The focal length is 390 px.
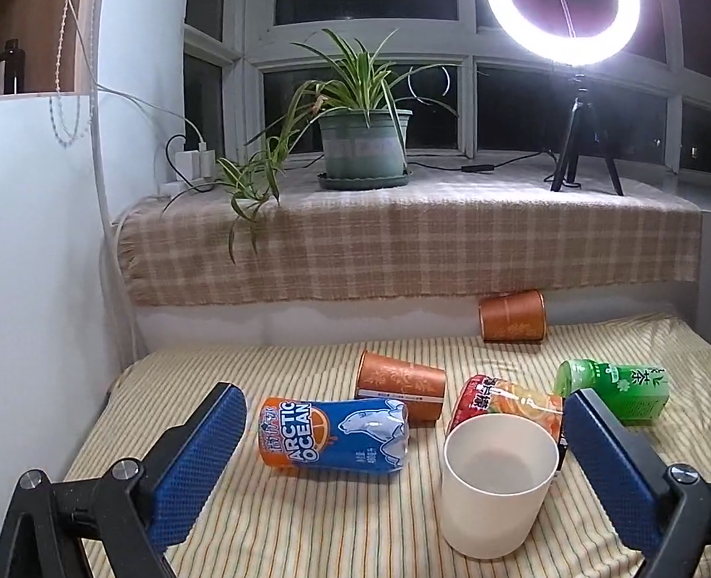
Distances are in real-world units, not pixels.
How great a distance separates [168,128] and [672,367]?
0.921 m

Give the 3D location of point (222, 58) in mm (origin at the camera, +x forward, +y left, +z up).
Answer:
(918, 399, 646)

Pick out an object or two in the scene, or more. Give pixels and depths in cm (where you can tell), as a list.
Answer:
- white cup (497, 488)
- potted plant (365, 141): 53.0 cm
- tripod (576, 128): 48.8 cm

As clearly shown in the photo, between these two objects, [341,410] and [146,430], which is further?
[146,430]

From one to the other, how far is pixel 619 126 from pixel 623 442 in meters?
1.505

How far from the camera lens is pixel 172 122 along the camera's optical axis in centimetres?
65.4

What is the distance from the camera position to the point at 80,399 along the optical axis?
0.408m

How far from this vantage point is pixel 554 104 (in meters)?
1.082

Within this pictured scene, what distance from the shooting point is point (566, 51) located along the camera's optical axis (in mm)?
451

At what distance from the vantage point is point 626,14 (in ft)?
1.252

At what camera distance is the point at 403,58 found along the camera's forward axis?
3.365 feet

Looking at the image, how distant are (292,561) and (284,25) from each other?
126.8 cm

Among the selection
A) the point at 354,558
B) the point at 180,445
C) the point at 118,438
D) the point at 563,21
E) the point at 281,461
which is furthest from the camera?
the point at 563,21

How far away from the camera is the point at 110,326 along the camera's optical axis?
500 mm

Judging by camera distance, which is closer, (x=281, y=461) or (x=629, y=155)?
(x=281, y=461)

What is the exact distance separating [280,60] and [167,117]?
21.65 inches

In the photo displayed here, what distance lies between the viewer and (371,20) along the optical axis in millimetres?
970

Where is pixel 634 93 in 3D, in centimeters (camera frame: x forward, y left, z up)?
(103.1, -102.2, 74.2)
